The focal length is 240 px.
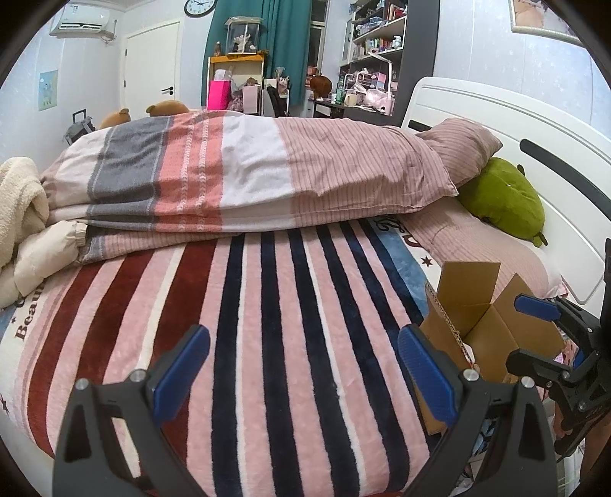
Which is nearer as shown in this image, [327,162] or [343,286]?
[343,286]

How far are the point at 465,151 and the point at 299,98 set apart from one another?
241.0 cm

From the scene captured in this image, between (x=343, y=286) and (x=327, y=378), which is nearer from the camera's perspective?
(x=327, y=378)

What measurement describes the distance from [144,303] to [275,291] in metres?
0.250

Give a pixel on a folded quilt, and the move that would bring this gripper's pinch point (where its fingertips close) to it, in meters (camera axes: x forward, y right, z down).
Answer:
(248, 176), offset (0.365, -0.125, -0.221)

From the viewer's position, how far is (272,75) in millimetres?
2048

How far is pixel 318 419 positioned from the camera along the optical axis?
252 mm

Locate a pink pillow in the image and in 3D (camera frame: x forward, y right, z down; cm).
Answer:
[462, 145], at (48.9, 44.3, -31.7)

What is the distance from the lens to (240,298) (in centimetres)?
40.1

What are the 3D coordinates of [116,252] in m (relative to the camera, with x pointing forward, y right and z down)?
(0.410, -0.432, -0.014)

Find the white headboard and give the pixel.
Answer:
[497,115]

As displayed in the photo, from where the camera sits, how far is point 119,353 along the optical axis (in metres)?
0.263

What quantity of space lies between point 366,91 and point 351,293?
1.592 metres

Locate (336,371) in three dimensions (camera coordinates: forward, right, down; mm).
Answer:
(312, 47, 164)

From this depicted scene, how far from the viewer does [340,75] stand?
2157 mm

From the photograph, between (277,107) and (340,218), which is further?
(277,107)

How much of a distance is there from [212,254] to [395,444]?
1.591 ft

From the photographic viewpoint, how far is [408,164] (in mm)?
530

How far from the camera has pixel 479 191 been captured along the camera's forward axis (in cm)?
55.6

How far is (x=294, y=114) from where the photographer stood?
7.887 ft
